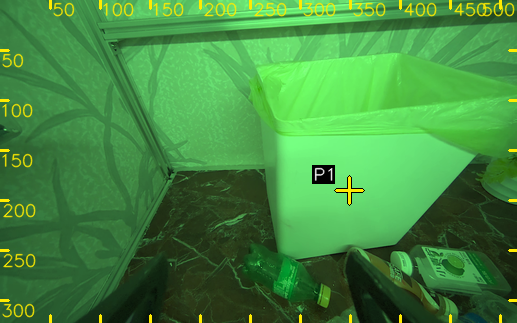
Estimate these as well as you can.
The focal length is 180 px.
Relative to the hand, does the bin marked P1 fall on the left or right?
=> Right
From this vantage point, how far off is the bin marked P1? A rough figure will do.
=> 26 centimetres
